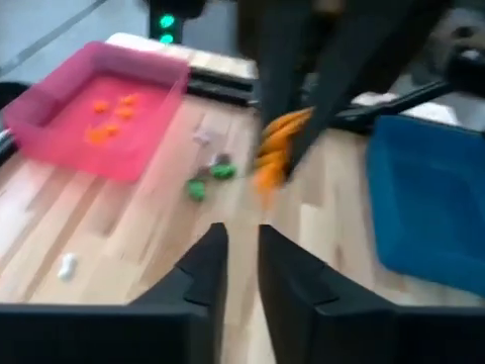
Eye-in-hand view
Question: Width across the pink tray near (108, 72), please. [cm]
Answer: 20.2 cm

